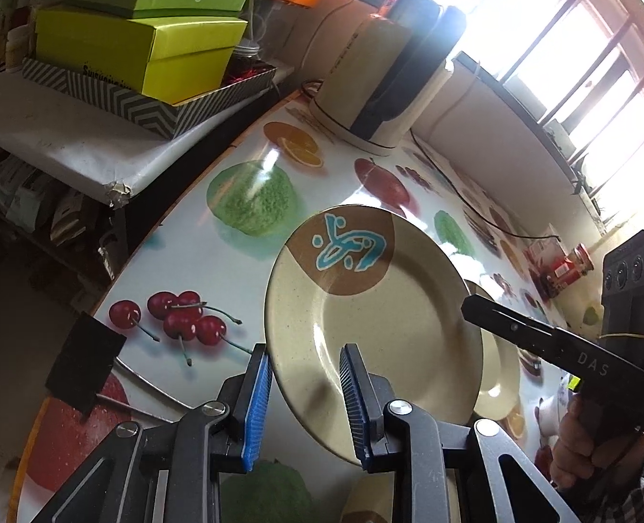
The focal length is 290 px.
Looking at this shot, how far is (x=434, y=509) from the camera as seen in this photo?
0.040 m

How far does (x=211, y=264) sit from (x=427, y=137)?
56.8cm

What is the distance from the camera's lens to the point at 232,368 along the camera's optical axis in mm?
149

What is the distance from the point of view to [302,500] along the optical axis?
12.1 centimetres

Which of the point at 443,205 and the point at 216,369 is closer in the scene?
the point at 216,369

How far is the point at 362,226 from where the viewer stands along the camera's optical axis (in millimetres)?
172

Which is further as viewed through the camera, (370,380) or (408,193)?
(408,193)

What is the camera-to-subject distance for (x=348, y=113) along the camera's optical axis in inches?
13.54

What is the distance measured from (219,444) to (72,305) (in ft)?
2.516

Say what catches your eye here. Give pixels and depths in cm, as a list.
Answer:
- striped tray (148, 101): 19.6 cm
- counter (191, 244): 17.8 cm
- lifted plate (380, 320): 16.1 cm

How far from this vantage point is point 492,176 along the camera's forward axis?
593 millimetres

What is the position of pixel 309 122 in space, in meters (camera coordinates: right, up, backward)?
(-0.014, 0.184, -0.355)

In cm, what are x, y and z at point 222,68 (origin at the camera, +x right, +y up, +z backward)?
(-11.6, 23.8, -28.5)

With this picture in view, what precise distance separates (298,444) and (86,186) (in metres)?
0.237

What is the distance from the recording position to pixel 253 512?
106mm

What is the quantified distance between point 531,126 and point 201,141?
0.658 m

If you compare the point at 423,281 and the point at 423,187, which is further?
the point at 423,187

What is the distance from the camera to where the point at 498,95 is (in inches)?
18.12
